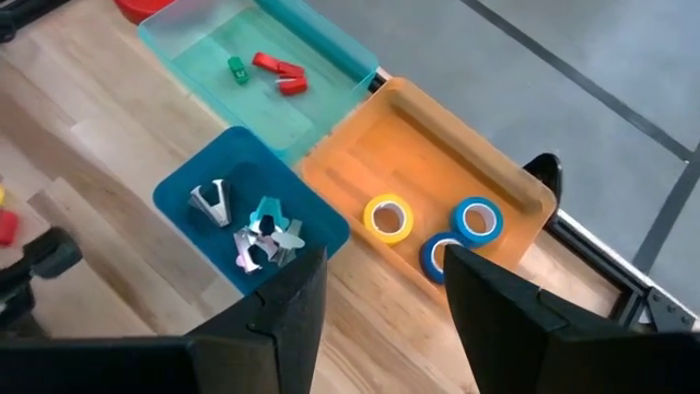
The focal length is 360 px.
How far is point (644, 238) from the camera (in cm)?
143.9
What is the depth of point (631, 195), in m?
1.498
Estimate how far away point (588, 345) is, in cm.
5.0
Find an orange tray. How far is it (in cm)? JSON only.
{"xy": [401, 149], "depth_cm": 49.0}
